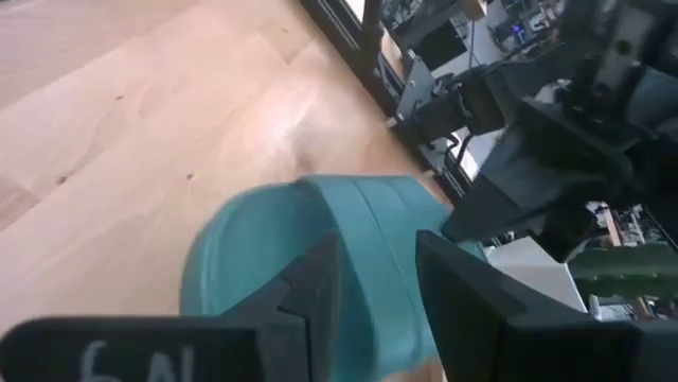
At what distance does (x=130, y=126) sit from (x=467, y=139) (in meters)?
0.418

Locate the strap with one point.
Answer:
(371,227)

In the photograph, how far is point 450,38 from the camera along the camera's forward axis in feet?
6.236

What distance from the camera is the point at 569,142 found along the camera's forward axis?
0.166 metres

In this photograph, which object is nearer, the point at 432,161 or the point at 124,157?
the point at 124,157

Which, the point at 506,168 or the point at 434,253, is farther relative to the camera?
the point at 506,168

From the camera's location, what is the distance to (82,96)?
0.711 feet

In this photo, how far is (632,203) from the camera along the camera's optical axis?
18.3cm

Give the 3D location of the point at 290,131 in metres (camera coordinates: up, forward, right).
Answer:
(0.058, 0.350, -0.048)

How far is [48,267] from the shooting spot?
0.180 m

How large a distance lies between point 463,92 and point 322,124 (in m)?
0.200

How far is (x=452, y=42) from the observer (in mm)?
1923

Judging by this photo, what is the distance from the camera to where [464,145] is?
0.505 metres

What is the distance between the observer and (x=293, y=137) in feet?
1.148

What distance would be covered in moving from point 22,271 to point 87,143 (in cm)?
7.9

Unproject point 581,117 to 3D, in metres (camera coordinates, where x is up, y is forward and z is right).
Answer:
(0.035, 0.166, 0.117)

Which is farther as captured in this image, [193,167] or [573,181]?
[193,167]

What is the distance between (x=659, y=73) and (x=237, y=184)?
260mm
